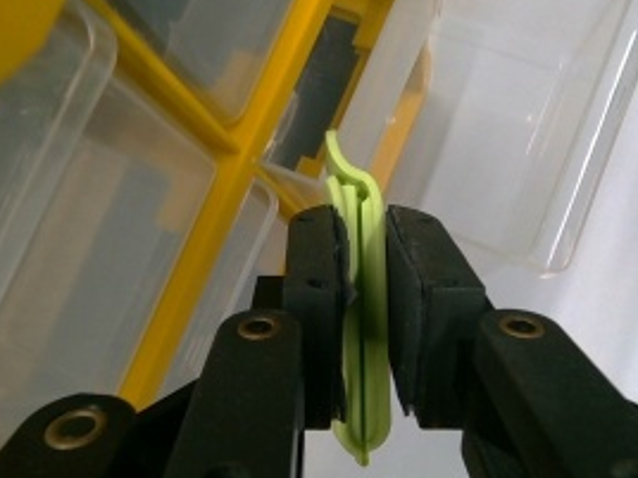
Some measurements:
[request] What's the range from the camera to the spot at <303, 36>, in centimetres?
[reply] Somewhere near 15.8 cm.
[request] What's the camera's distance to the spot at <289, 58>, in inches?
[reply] The depth is 6.1 in.
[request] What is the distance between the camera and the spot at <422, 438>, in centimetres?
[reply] 32.9 cm from the camera.
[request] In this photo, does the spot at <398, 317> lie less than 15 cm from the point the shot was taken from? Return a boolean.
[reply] true
